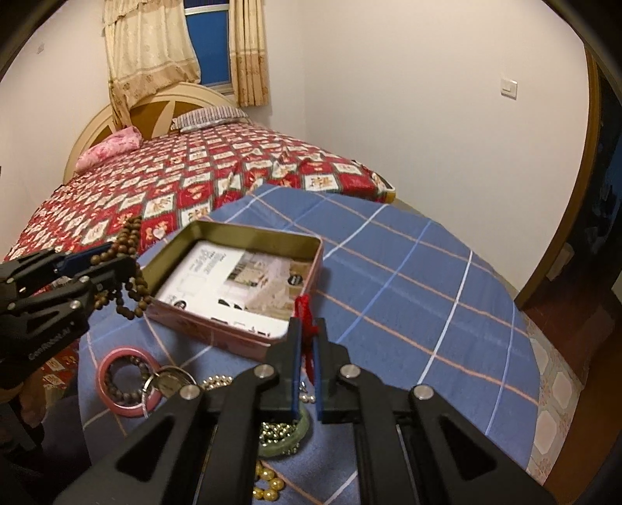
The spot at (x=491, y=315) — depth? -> 0.230 m.
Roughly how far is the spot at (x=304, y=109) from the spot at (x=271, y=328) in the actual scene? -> 2.606 m.
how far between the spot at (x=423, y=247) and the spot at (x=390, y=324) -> 0.164 m.
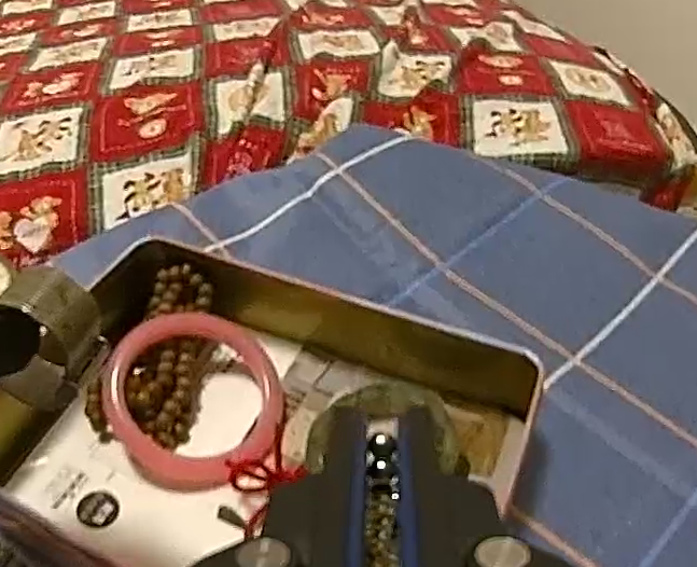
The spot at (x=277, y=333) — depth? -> 0.322 m.
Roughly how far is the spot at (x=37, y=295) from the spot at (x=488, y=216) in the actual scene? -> 0.291 m.
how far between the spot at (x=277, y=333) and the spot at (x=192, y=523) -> 0.107 m.
